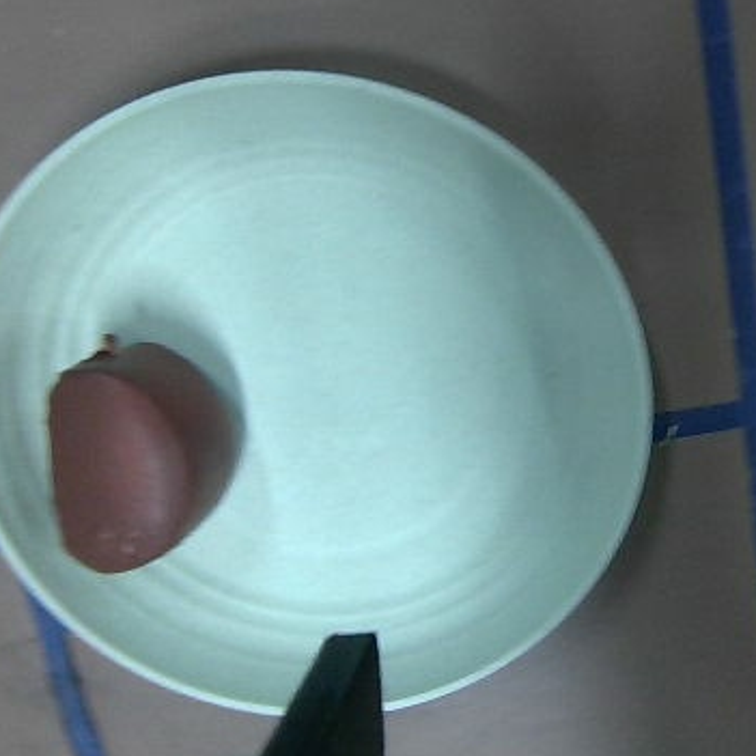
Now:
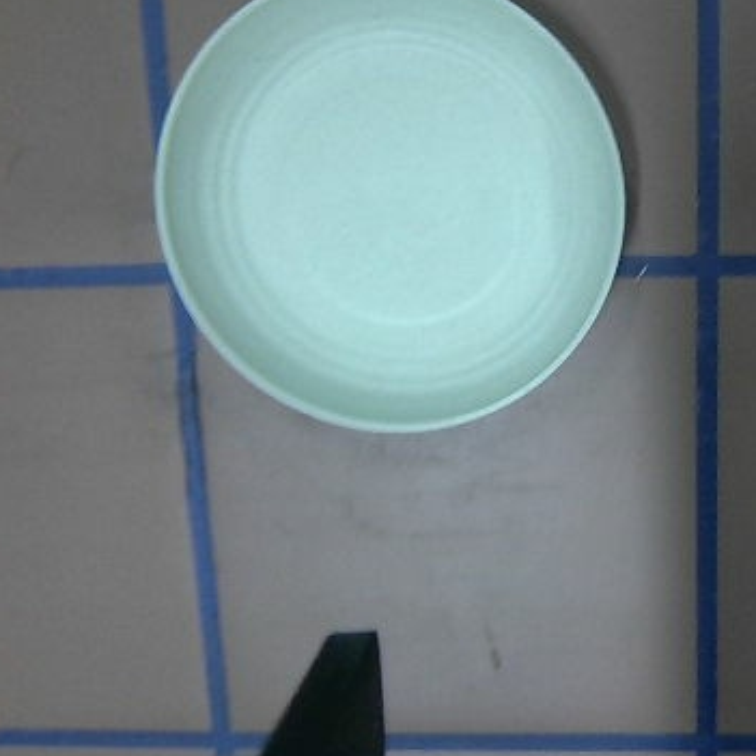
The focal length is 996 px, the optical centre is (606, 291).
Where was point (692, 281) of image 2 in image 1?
[738, 434]
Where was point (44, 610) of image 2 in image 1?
out of view
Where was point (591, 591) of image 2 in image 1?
out of view
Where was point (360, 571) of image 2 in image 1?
out of view
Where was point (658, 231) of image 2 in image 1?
[680, 377]
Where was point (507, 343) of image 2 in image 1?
[501, 558]
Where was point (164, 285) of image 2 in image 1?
[3, 551]
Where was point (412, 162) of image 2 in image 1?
[332, 337]
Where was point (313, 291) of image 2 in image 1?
[219, 530]
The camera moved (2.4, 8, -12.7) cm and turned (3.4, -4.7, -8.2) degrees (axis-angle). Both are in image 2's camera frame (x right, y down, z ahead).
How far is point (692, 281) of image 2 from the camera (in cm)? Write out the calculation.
In image 1: (738, 434)
Lens distortion: small
Corrected for the turn = (738, 434) rotated by (-3.4, 4.7, 8.2) degrees = (797, 521)
Shift in y = 521 - 281 = 240 px
Pixels from centre = 521 - 291 = 230 px
Depth = (focal length * move down - pixels from centre * move ahead) / shift = (996 * 8 - 230 * (-12.7)) / 240 = (7968 - (-2921)) / 240 = 10889 / 240 = 45.4 cm
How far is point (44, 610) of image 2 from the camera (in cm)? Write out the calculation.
In image 1: out of view, so can't triangulate
Estimated depth ~ 49.1 cm
